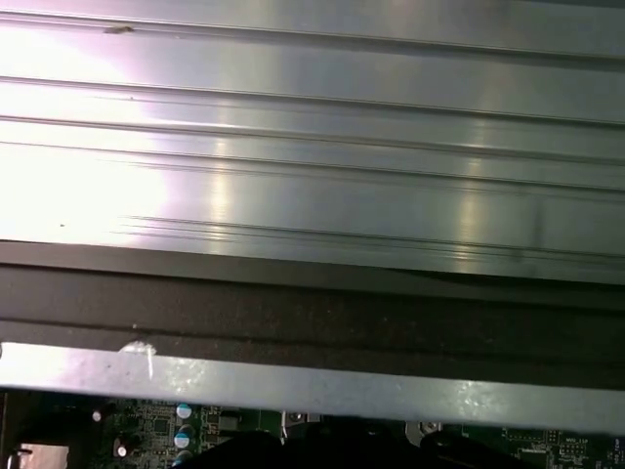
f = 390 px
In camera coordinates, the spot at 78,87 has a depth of 0.232 meters.
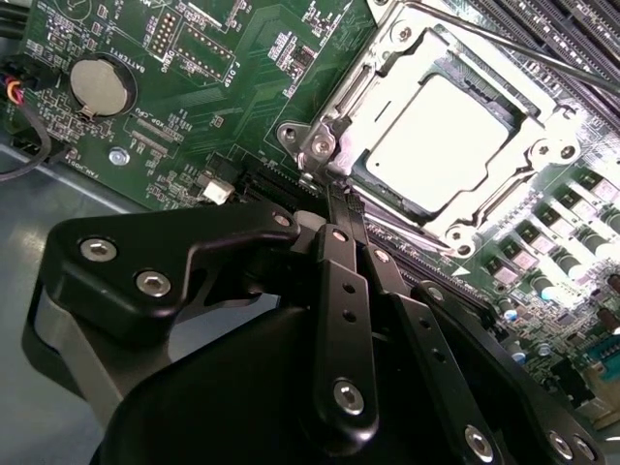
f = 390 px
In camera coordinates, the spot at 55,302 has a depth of 0.071 meters.
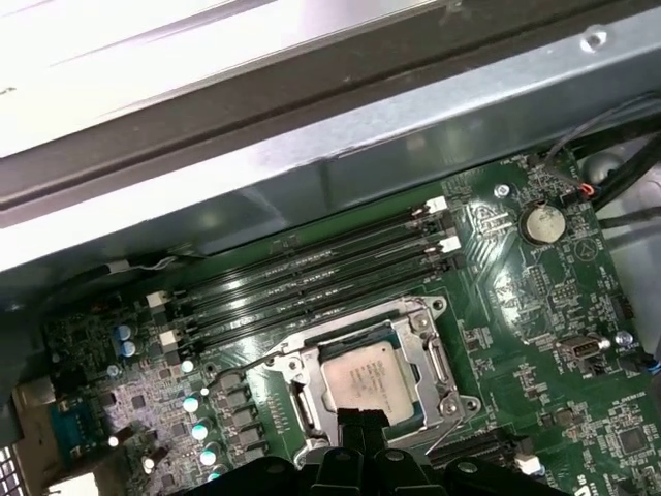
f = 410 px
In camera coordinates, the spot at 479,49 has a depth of 0.071 meters.
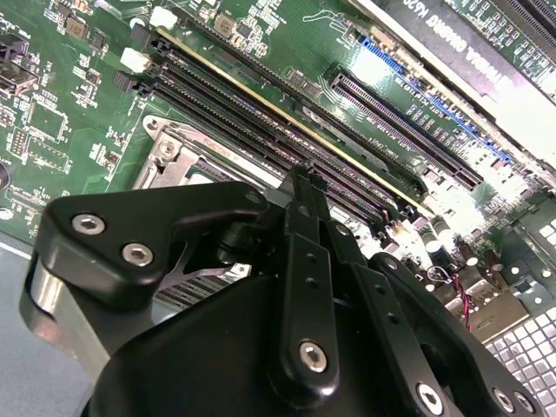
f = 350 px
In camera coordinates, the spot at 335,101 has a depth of 0.158 meters.
